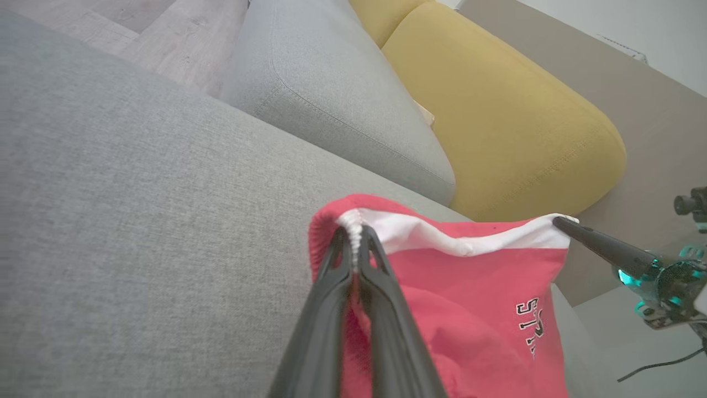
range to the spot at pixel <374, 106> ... 56.7 cm.
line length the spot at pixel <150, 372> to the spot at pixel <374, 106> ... 56.0 cm.
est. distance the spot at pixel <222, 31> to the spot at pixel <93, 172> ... 137.8 cm.
